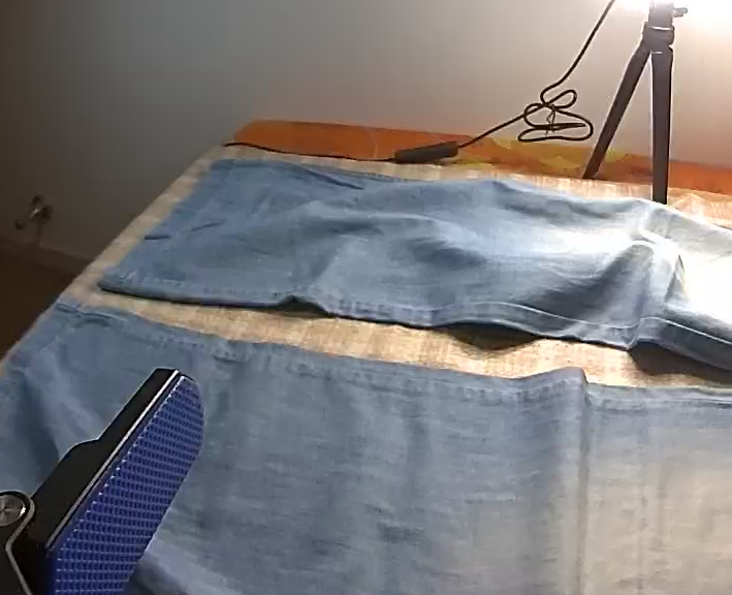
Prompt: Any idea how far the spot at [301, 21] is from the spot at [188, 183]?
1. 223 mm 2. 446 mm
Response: 1

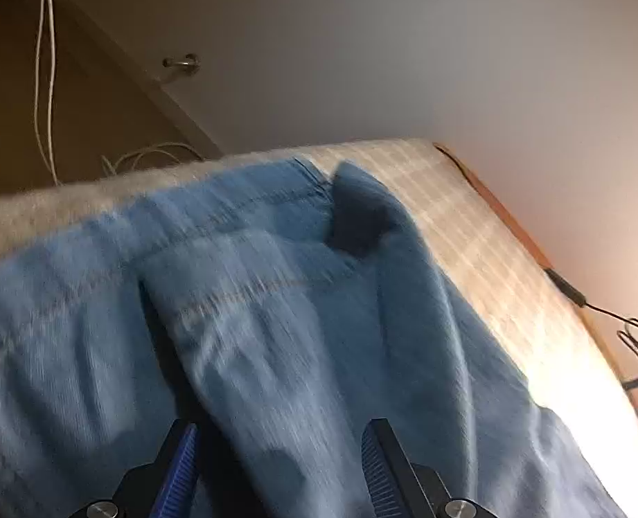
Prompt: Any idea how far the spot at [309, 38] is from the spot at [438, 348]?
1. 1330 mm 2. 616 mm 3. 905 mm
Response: 2

